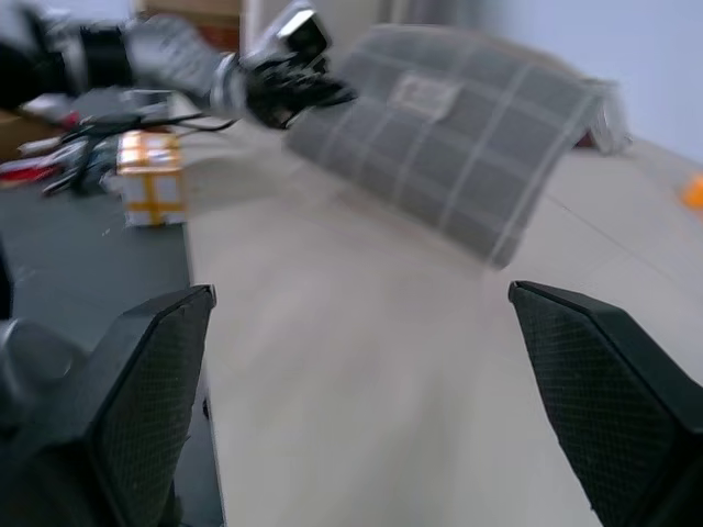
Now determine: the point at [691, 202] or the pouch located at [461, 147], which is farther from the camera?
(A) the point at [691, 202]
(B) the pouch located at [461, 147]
A

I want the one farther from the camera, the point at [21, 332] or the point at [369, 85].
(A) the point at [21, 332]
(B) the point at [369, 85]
B

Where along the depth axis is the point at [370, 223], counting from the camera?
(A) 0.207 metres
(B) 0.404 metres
B

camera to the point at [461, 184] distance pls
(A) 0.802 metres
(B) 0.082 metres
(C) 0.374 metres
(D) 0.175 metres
C

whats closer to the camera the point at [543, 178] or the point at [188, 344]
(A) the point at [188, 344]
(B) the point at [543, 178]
A

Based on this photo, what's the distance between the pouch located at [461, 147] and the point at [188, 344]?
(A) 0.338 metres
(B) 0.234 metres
A

